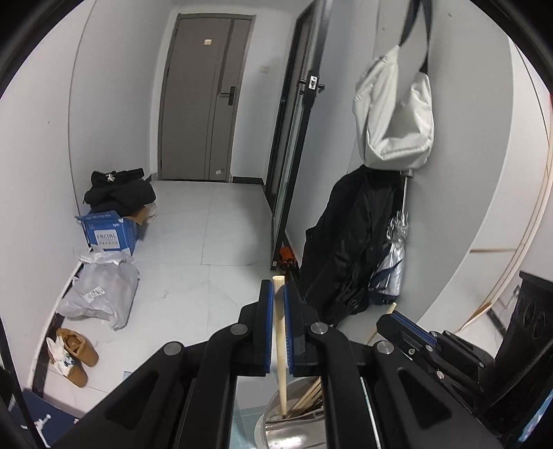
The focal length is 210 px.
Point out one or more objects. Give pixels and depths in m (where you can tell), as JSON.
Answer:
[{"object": "dark blue box", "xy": [44, 415]}, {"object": "door", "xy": [204, 100], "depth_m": 1.780}]

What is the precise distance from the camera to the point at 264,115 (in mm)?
1984

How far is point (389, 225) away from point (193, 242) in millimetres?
1148

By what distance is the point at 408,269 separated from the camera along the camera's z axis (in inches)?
17.17

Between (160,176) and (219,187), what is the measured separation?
0.743 metres

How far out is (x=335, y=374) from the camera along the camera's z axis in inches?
2.07

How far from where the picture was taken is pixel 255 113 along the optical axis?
1.960 meters

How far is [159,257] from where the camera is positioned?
1103 mm

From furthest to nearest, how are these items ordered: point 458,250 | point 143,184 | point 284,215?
point 143,184
point 284,215
point 458,250

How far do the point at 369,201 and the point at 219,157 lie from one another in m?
2.078

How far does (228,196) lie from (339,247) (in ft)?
5.507

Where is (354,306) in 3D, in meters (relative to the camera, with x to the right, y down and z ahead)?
(0.194, 0.174, 0.482)

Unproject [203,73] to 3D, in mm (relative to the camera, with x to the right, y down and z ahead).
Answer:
(-726, -1647, 1603)

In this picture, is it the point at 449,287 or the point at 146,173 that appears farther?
the point at 146,173

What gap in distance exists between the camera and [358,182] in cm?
47.7

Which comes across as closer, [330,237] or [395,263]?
[395,263]

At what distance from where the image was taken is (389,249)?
42.8cm

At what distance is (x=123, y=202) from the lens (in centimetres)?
86.6
